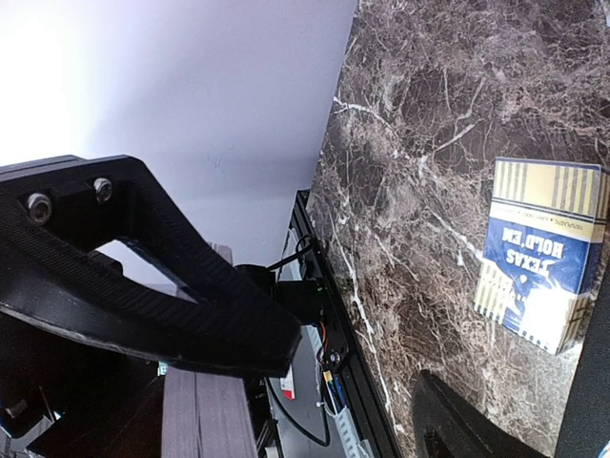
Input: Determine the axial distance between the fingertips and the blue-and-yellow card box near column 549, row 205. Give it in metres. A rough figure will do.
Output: about 0.05 metres
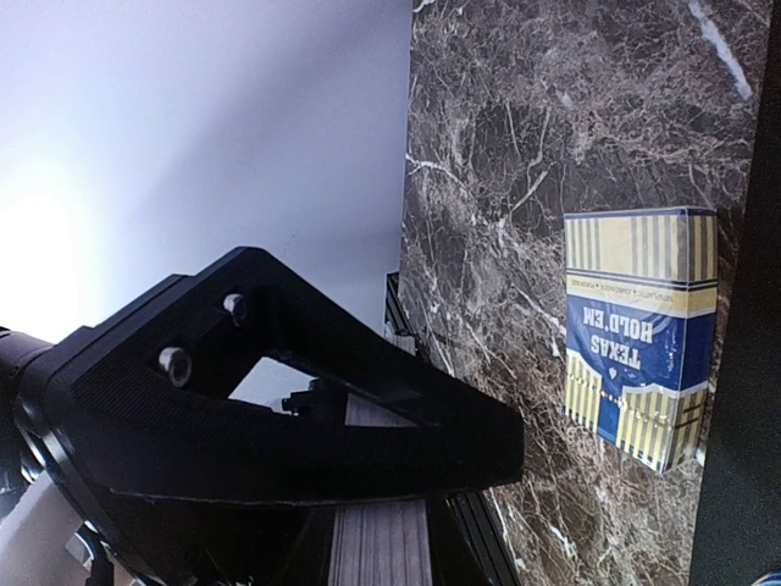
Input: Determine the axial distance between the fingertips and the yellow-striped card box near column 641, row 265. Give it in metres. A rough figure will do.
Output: about 0.05 metres
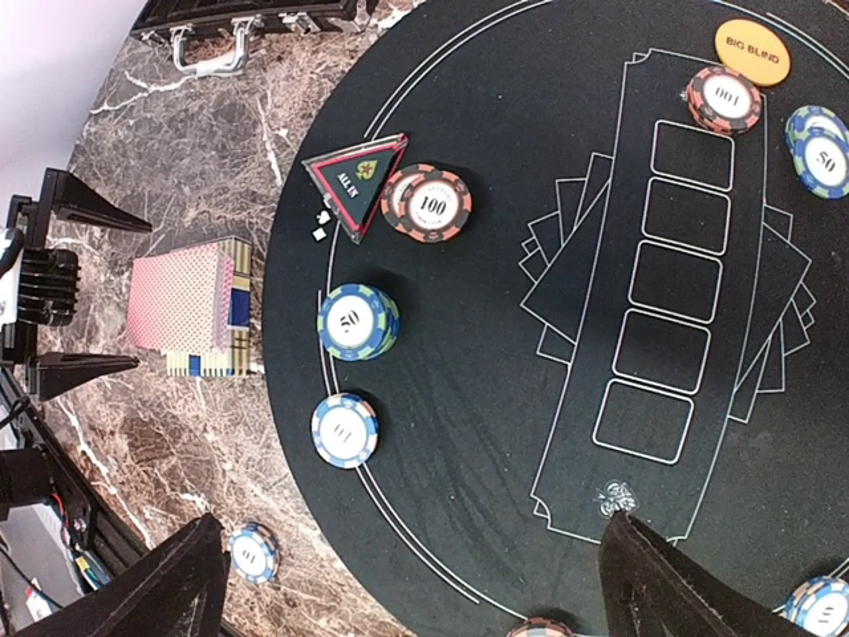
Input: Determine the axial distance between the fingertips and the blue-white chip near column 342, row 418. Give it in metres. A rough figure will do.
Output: about 0.13 metres
